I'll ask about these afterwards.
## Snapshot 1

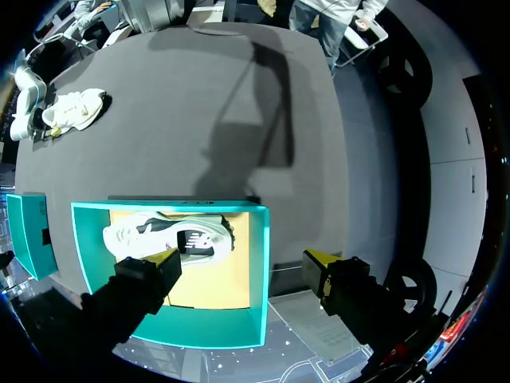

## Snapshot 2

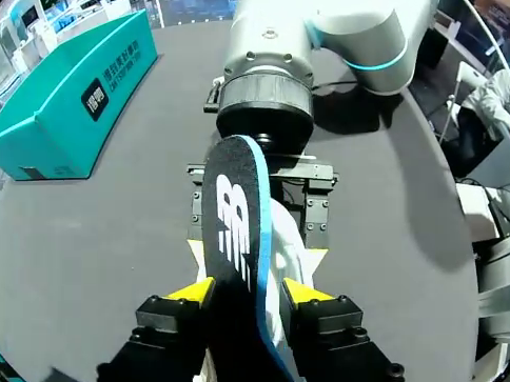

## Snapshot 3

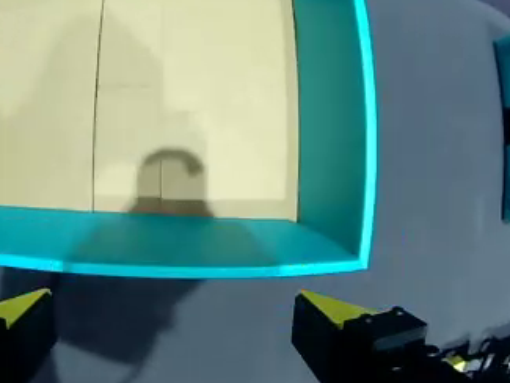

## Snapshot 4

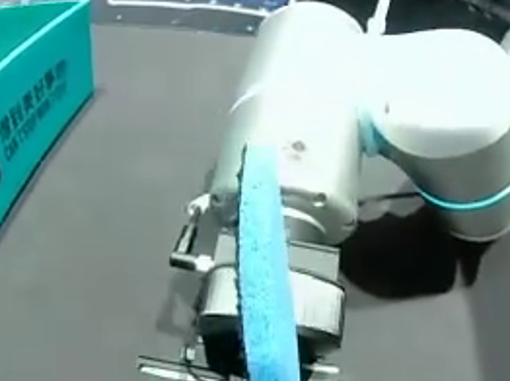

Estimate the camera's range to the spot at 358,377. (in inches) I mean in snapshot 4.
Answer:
11.6 in.
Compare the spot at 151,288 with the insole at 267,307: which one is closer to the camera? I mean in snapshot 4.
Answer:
The insole at 267,307.
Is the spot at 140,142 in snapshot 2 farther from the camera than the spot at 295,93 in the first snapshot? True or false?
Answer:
False.
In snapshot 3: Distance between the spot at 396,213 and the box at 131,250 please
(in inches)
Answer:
12.5 in.
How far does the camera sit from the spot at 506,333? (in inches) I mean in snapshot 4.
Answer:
13.3 in.
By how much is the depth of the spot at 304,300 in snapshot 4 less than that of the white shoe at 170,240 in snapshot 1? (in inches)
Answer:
3.1 in.
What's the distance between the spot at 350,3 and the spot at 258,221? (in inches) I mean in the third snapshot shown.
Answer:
8.6 in.
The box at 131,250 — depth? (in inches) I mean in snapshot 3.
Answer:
8.5 in.
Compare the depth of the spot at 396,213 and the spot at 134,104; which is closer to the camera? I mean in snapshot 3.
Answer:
The spot at 134,104.
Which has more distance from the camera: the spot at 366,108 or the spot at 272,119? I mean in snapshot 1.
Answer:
The spot at 366,108.
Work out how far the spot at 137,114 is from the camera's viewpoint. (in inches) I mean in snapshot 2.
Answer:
13.5 in.
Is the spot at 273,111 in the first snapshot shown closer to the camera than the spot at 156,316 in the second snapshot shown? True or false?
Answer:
False.
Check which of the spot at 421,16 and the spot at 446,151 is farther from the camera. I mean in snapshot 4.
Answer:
The spot at 421,16.
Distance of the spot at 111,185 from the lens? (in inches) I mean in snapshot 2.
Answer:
10.8 in.
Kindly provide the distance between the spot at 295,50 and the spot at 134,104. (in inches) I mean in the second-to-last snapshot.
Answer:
7.2 in.
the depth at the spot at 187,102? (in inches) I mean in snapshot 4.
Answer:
21.6 in.
